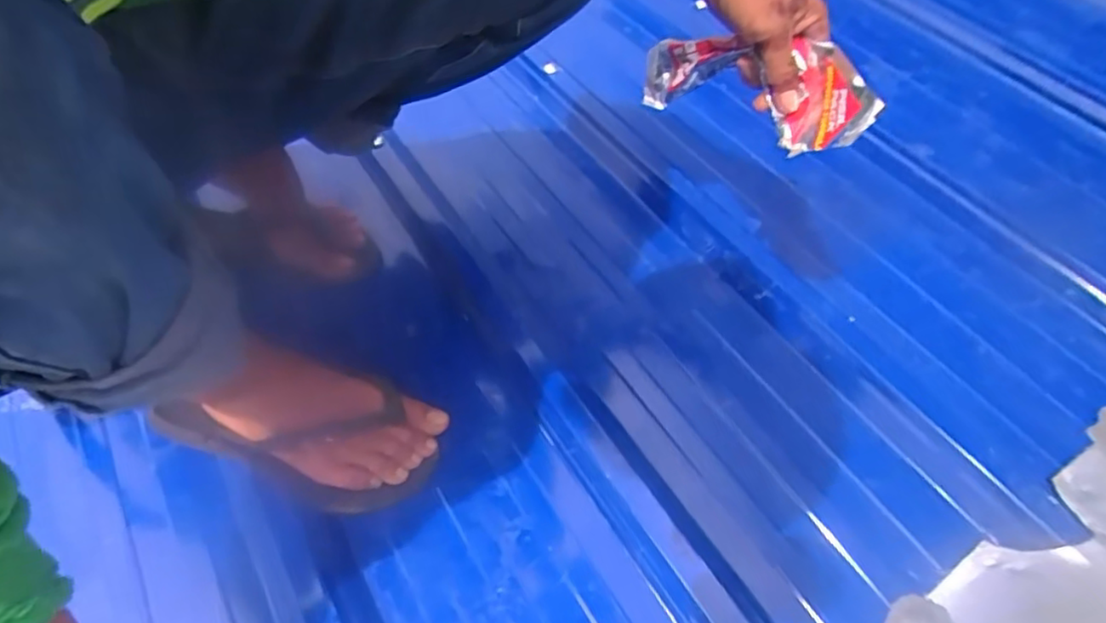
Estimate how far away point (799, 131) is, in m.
0.49
